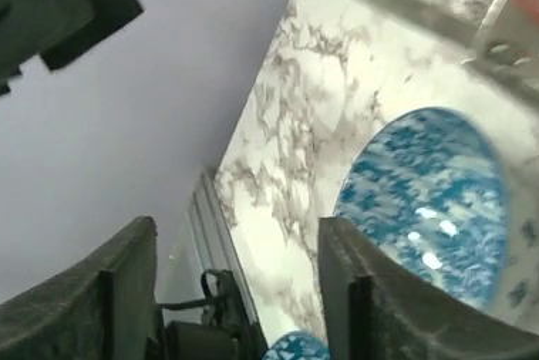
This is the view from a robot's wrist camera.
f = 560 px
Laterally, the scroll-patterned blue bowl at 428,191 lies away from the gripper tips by 9.5 centimetres to the right.
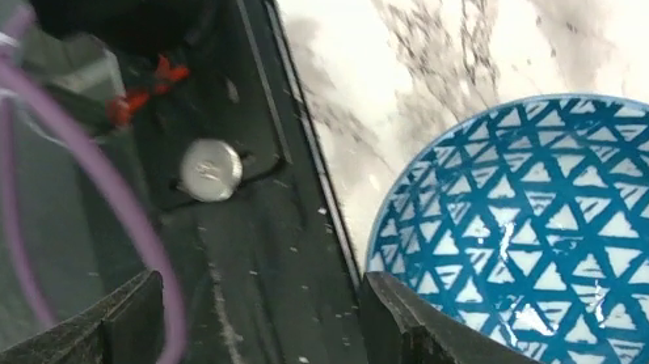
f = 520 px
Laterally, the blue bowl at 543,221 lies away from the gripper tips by 10.6 centimetres to the right.
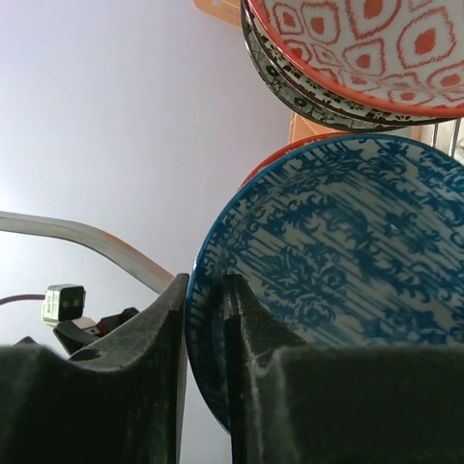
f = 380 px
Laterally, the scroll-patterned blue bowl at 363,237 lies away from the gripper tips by 6.4 centimetres to the right.
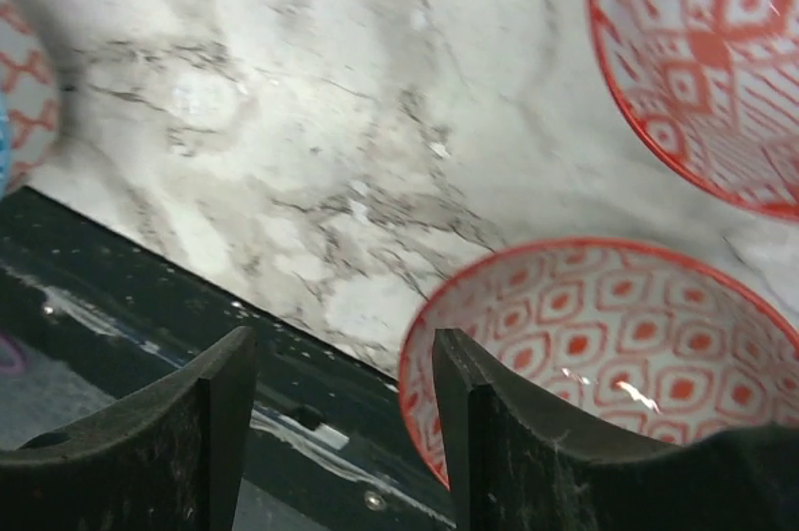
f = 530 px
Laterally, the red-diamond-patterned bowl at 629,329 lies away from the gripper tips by 10.3 centimetres to the right.
